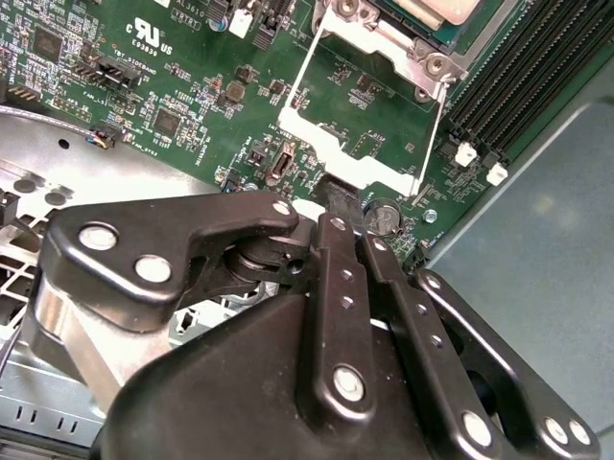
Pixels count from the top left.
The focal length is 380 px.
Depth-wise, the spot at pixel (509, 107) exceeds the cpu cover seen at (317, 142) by 4 centimeters.
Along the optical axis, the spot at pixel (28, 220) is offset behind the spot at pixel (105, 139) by 3 centimeters.
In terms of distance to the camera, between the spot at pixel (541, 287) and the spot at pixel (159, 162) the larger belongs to the spot at pixel (159, 162).
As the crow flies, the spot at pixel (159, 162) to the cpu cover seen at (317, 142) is 11 centimeters.
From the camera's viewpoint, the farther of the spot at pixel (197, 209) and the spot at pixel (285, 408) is the spot at pixel (197, 209).
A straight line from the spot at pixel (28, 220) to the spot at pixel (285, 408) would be 21 centimeters long.
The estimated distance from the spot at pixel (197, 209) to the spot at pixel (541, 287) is 14 centimeters.
